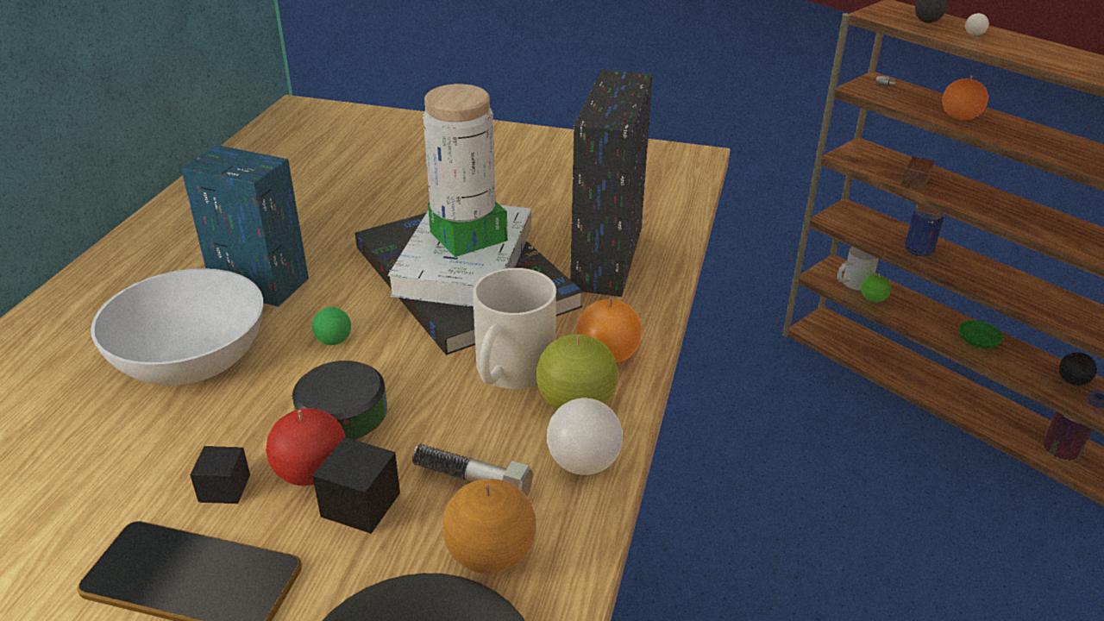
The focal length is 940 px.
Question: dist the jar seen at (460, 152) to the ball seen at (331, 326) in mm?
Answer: Approx. 221 millimetres.

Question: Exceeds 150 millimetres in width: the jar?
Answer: No.

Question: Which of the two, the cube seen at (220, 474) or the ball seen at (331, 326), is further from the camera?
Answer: The ball.

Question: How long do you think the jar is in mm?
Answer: Approx. 142 millimetres.

